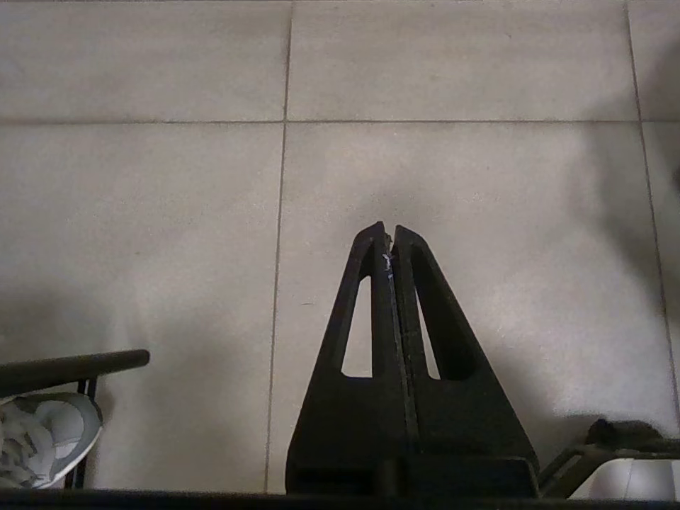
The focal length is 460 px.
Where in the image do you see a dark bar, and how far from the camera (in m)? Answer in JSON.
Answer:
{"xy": [64, 368], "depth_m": 0.555}

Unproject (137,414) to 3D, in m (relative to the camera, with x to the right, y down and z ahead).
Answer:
(-0.309, 0.244, 0.710)

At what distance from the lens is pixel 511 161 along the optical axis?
2.480 ft

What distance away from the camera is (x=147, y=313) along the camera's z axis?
0.74m

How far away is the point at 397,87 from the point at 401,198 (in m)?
0.20

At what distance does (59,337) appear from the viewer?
74.0 centimetres

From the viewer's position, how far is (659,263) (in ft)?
2.33

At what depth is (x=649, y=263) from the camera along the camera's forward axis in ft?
2.33

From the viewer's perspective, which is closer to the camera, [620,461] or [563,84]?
[620,461]

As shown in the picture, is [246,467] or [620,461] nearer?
[620,461]

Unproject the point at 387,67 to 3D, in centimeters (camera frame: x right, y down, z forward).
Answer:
(8.4, -32.5, 80.1)

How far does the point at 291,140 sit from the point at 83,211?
0.37 m

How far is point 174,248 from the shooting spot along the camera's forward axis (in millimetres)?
759

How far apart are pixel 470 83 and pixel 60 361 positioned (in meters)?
0.74

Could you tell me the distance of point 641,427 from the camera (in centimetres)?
63.5

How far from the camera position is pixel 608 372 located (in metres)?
0.68

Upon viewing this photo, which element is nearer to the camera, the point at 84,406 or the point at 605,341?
the point at 84,406

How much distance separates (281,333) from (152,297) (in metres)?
0.22
